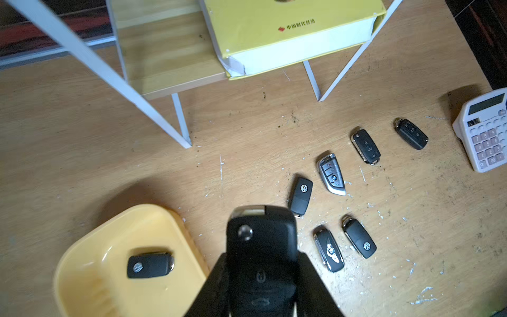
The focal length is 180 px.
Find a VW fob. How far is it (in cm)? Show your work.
Position in the image: (149, 264)
Opposite edges: (149, 253), (151, 277)
Size in the image = sqrt((151 - 149)**2 + (277 - 253)**2) = 24 px
Real size ~ 3.6 cm
Depth = focal length * real size / size in the image = 180 * 3.6 / 24 = 27.0 cm
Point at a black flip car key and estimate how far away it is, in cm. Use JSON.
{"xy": [260, 238], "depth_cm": 7.5}
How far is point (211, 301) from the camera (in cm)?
5.8
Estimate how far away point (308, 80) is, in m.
0.38
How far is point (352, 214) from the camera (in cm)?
34.3
